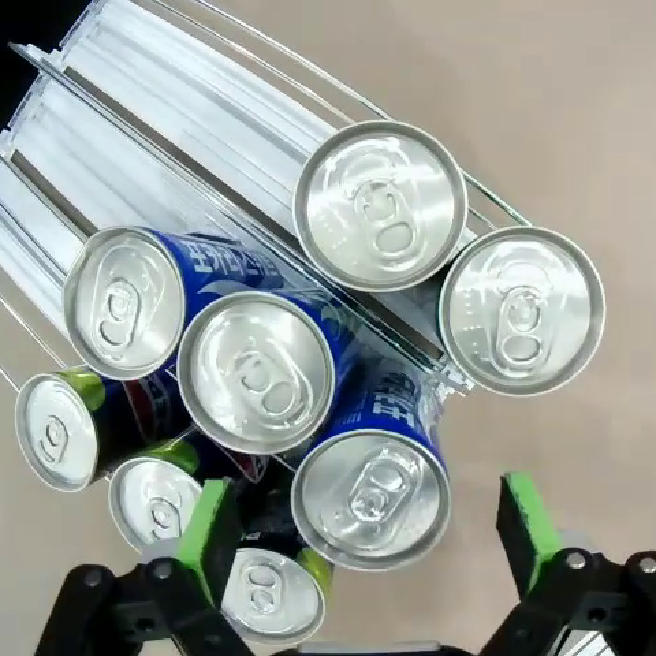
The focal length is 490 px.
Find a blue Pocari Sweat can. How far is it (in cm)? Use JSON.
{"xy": [265, 361], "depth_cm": 15.1}
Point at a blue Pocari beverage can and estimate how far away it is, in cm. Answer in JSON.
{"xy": [138, 283], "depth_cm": 15.4}
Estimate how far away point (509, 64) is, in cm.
26.7
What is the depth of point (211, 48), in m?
0.27
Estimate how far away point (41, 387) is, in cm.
17.8
